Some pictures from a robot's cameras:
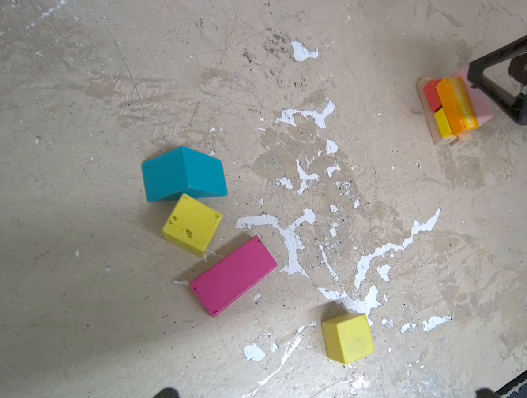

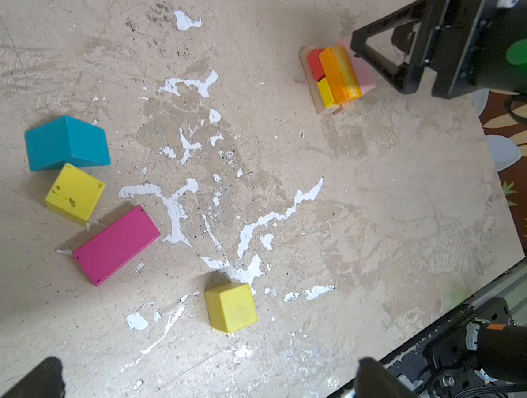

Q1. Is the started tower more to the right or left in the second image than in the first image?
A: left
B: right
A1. A

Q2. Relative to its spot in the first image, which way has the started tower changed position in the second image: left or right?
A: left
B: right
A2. A

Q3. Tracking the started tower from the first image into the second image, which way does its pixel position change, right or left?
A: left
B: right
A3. A

